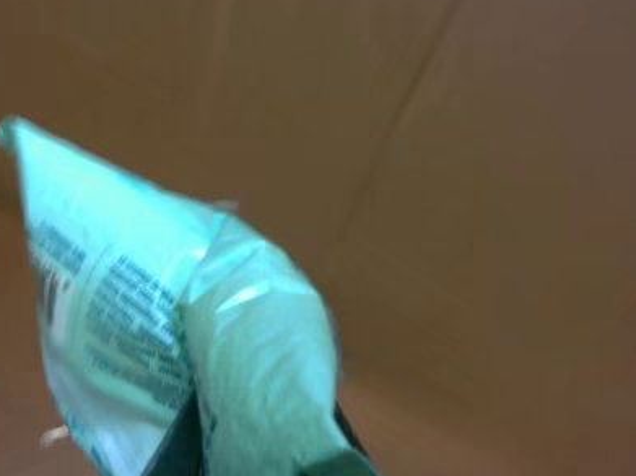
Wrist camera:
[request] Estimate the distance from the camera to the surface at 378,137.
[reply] ~37.5 cm
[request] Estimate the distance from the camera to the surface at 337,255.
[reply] ~44.7 cm
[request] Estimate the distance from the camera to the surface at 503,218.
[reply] ~38.5 cm
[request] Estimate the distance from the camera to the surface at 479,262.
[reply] ~41.2 cm
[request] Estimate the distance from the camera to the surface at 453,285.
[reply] ~43.0 cm
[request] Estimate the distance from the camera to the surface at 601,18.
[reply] ~30.0 cm
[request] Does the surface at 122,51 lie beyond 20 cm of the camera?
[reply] yep
